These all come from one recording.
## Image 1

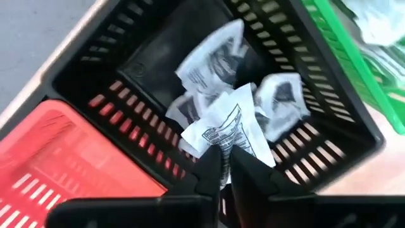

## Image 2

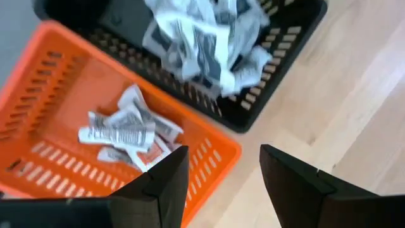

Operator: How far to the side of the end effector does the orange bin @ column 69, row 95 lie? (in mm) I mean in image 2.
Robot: Left: 125 mm
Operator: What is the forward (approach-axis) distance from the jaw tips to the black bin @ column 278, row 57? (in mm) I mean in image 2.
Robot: Approx. 65 mm
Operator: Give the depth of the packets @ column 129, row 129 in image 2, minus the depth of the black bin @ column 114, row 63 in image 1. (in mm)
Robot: 48 mm
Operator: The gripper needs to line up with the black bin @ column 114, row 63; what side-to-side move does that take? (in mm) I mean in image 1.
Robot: Left: 67 mm
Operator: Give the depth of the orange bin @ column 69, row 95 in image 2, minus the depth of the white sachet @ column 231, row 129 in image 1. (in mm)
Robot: 71 mm
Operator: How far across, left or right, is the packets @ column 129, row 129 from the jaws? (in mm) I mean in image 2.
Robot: Left: 74 mm
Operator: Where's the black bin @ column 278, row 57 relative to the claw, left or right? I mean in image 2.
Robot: Right
